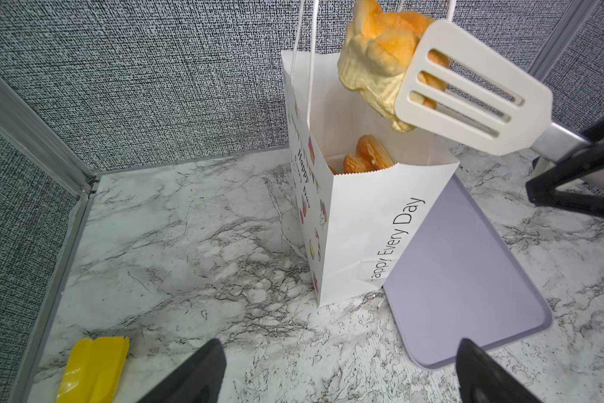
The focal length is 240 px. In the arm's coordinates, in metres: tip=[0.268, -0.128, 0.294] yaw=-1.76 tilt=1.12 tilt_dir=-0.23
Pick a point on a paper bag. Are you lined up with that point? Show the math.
Paper bag: pixel (361, 212)
Spot straight below the gripper: (319, 393)
Gap right in the picture: about 0.030 m
Gap up in the picture: about 0.120 m
Picture right, in the arm's axes = (cos(yaw), sin(yaw)) = (cos(-1.76), sin(-1.76)) = (-0.188, -0.982)
Picture up, in the arm's axes = (-sin(yaw), cos(yaw)) = (0.982, -0.188)
Move = gap right * picture right + gap up * picture up = 0.030 * (-0.188, -0.982) + 0.120 * (0.982, -0.188) = (0.112, -0.052) m
Goal = tip + move = (0.268, -0.128) + (0.112, -0.052) = (0.380, -0.180) m
Distance to move = sqrt(0.112^2 + (-0.052)^2) = 0.123 m
Lined up (within 0.02 m)? 0.123 >= 0.02, so no
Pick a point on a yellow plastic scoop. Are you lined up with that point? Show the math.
Yellow plastic scoop: pixel (86, 391)
Spot straight below the gripper: (319, 393)
Gap right in the picture: about -0.297 m
Gap up in the picture: about 0.005 m
Picture right, in the arm's axes = (cos(yaw), sin(yaw)) = (cos(-1.76), sin(-1.76)) = (-0.188, -0.982)
Picture up, in the arm's axes = (-sin(yaw), cos(yaw)) = (0.982, -0.188)
Move = gap right * picture right + gap up * picture up = -0.297 * (-0.188, -0.982) + 0.005 * (0.982, -0.188) = (0.061, 0.291) m
Goal = tip + move = (0.268, -0.128) + (0.061, 0.291) = (0.329, 0.163) m
Distance to move = sqrt(0.061^2 + 0.291^2) = 0.297 m
Lined up (within 0.02 m)? 0.297 >= 0.02, so no
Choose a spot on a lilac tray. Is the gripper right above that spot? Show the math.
Lilac tray: pixel (460, 290)
Spot straight below the gripper: (319, 393)
Gap right in the picture: about 0.242 m
Gap up in the picture: about 0.137 m
Picture right, in the arm's axes = (cos(yaw), sin(yaw)) = (cos(-1.76), sin(-1.76)) = (-0.188, -0.982)
Picture up, in the arm's axes = (-sin(yaw), cos(yaw)) = (0.982, -0.188)
Move = gap right * picture right + gap up * picture up = 0.242 * (-0.188, -0.982) + 0.137 * (0.982, -0.188) = (0.089, -0.263) m
Goal = tip + move = (0.268, -0.128) + (0.089, -0.263) = (0.357, -0.391) m
Distance to move = sqrt(0.089^2 + (-0.263)^2) = 0.278 m
Lined up (within 0.02 m)? 0.278 >= 0.02, so no
